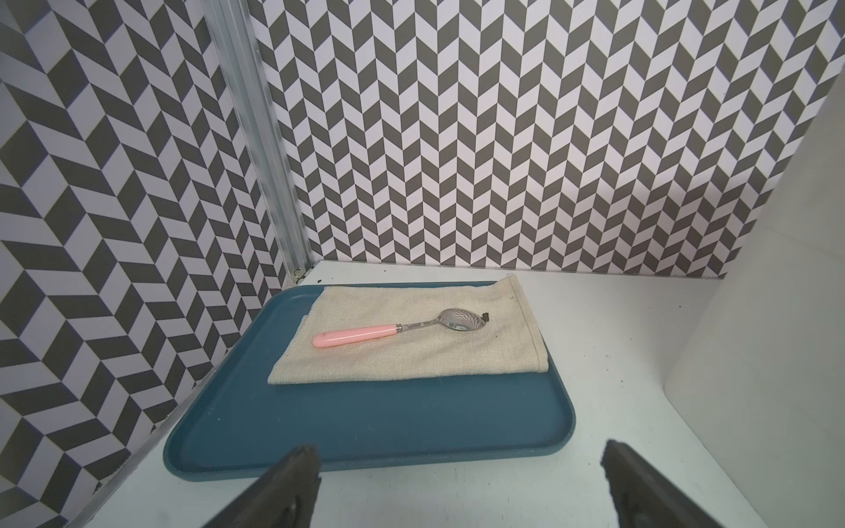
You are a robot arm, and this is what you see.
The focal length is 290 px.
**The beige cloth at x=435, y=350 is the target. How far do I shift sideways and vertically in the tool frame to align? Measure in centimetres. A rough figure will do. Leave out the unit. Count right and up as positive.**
(-1, -10)

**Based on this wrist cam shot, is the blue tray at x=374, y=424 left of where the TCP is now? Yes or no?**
Yes

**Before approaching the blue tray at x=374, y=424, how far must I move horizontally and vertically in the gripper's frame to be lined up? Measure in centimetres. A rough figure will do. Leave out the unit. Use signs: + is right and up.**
(-6, -12)

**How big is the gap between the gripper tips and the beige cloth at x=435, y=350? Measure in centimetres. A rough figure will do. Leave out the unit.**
20

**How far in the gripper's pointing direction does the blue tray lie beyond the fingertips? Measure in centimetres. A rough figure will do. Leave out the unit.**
11

